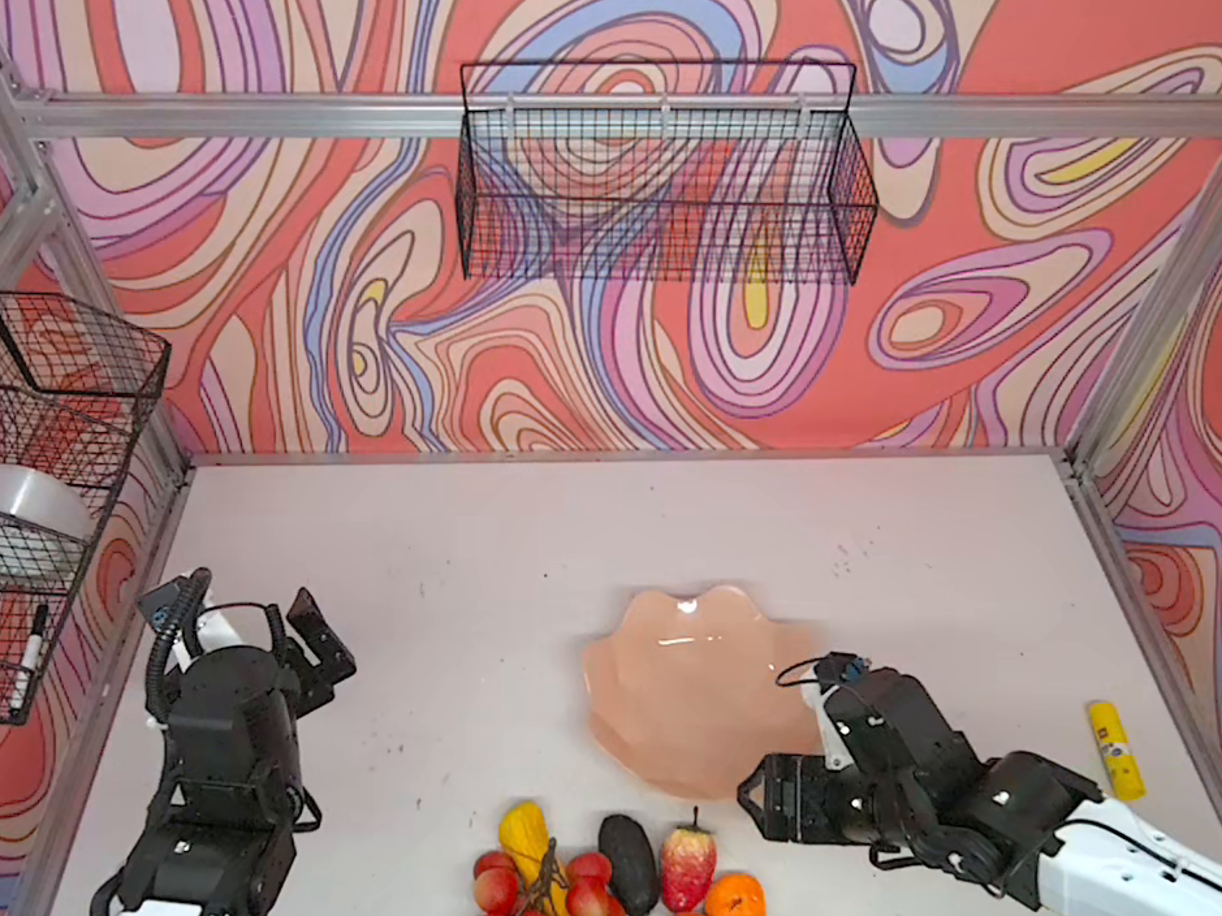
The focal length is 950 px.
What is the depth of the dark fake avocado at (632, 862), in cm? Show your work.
Actual span ~ 9.0 cm
Opposite edges: (616, 812), (648, 912)
Apparent span = sqrt((648 - 616)**2 + (912 - 812)**2) = 105 px
Distance from the camera = focal length * actual span / apparent span = 950 * 9.0 / 105 = 81.4 cm
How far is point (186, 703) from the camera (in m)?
0.566
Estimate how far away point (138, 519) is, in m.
1.202
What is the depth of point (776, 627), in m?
1.011
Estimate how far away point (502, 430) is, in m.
1.251
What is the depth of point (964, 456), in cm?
127.7
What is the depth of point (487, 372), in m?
1.188
